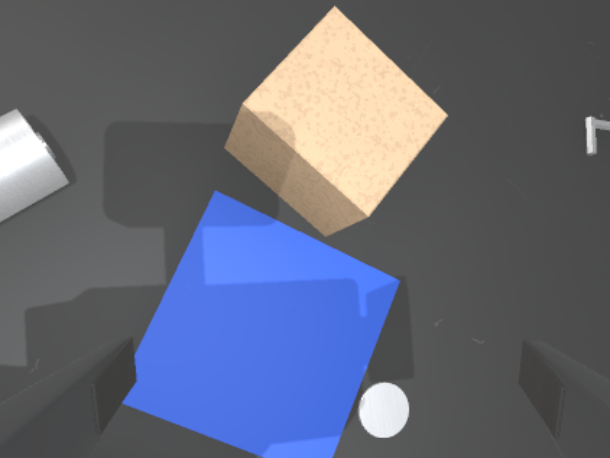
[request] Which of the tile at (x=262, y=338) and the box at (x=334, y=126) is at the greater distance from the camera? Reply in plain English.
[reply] The tile is further.
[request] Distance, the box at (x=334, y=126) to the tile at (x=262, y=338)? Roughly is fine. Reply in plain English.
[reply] About 98 mm apart.
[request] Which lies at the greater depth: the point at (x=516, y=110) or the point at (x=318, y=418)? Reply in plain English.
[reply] The point at (x=516, y=110), I'd say.
